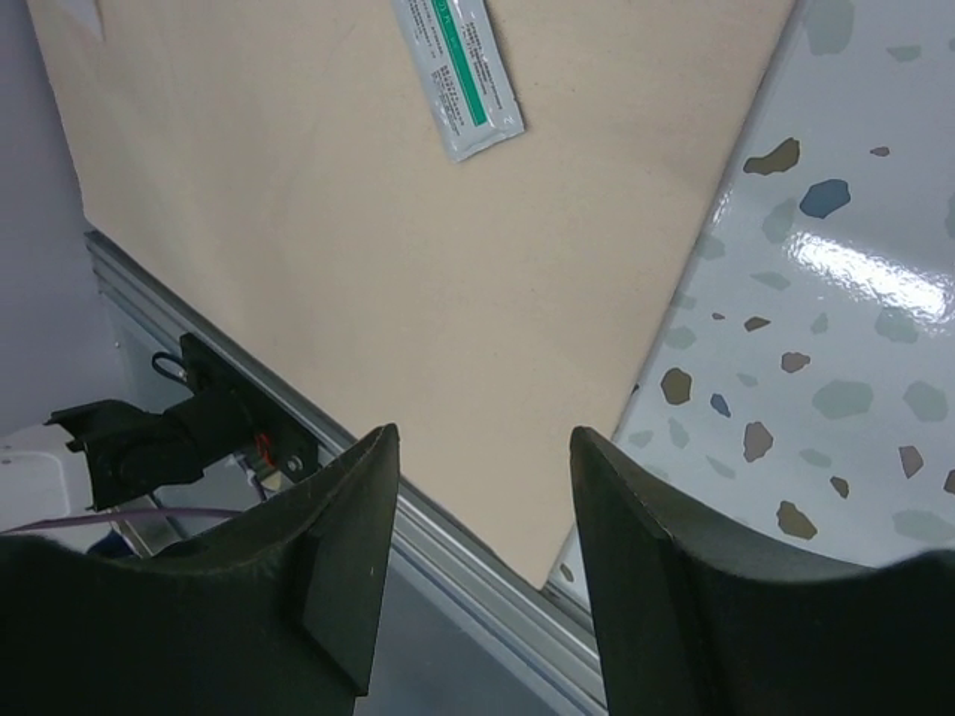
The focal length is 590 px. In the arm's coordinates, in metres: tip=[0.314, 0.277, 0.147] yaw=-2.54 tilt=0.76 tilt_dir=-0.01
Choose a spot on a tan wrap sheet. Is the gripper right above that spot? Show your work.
Tan wrap sheet: pixel (475, 302)
Going straight down, the gripper lands at: (687, 294)
Error right in the picture ~ -0.112 m
Error up in the picture ~ -0.029 m
Picture right, in the arm's axes = (cos(yaw), sin(yaw)) = (cos(-2.54), sin(-2.54)) = (-0.824, -0.566)
Picture up, in the arm's axes = (-sin(yaw), cos(yaw)) = (0.566, -0.824)
Move = error right * picture right + error up * picture up = -0.112 * (-0.824, -0.566) + (-0.029) * (0.566, -0.824) = (0.076, 0.087) m
Goal = tip + move = (0.314, 0.277) + (0.076, 0.087) = (0.390, 0.364) m
Distance to move = sqrt(0.076**2 + 0.087**2) = 0.116 m
Lined up (within 0.02 m)? 0.116 >= 0.02, so no
